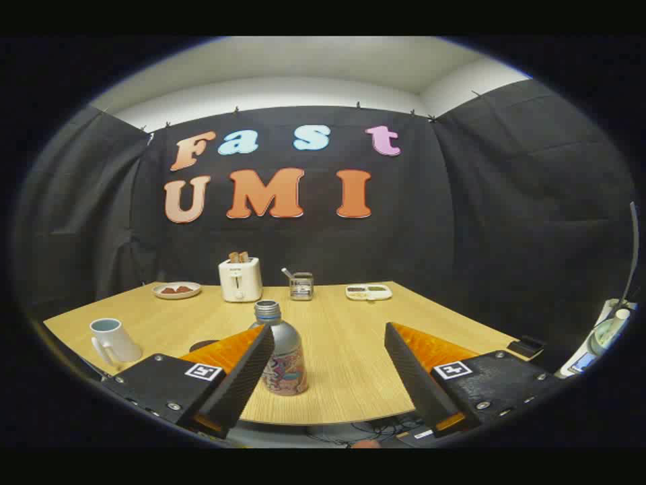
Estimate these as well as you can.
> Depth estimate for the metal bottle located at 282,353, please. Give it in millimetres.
About 208 mm.
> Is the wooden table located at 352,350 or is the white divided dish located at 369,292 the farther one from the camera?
Looks like the white divided dish.
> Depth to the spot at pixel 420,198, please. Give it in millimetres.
Roughly 999 mm.
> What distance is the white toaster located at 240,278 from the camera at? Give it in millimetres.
I'd say 684 mm.
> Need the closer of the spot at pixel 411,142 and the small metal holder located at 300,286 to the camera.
The small metal holder located at 300,286 sits closer.
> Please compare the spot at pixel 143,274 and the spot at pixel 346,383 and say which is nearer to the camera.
The nearer one is the spot at pixel 346,383.
